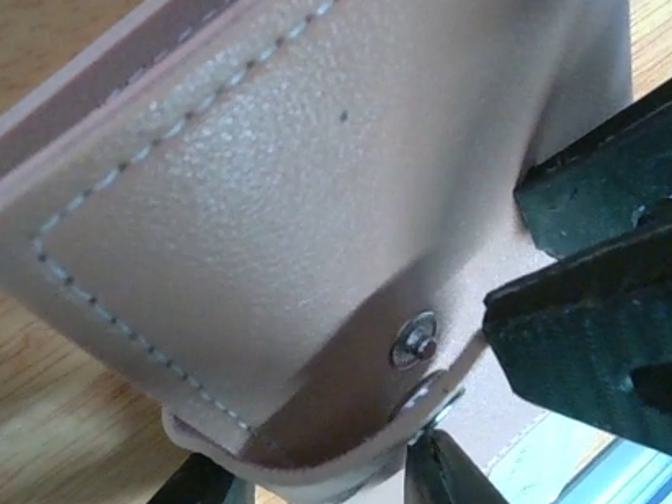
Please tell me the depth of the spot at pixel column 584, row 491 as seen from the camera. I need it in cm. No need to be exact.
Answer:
25 cm
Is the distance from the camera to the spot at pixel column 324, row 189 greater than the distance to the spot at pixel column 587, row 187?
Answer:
no
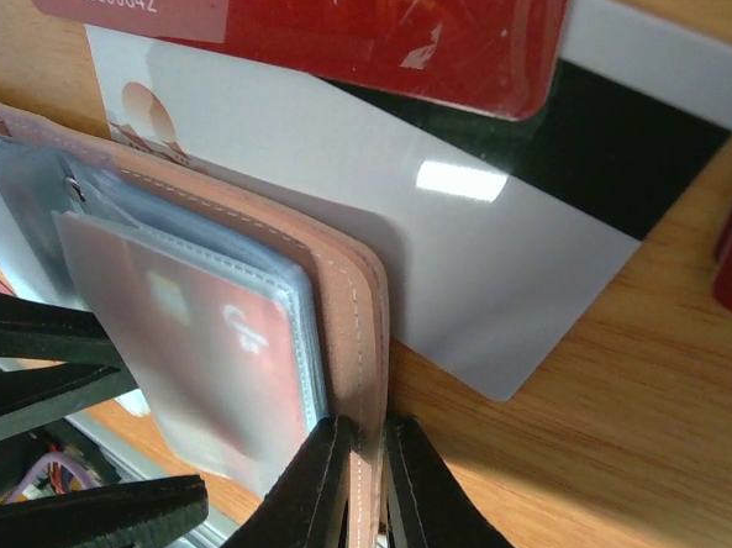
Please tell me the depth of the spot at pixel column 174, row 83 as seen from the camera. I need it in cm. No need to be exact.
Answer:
7 cm
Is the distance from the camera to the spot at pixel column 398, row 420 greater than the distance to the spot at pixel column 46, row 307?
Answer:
no
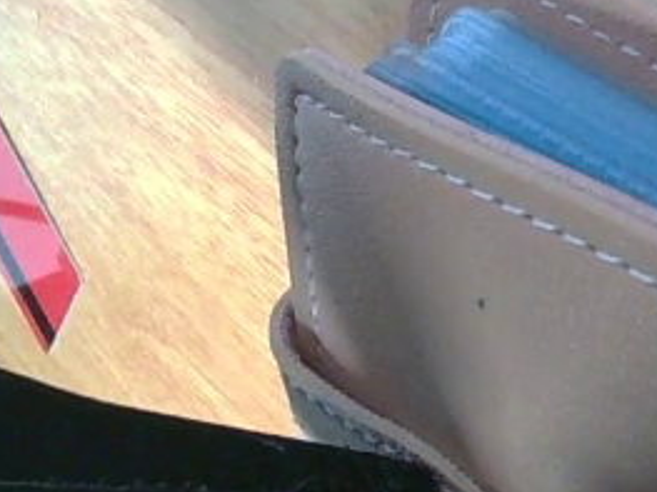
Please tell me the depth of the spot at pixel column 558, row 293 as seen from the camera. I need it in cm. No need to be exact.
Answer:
7 cm
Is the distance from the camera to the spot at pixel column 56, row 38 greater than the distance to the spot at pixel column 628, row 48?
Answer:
yes
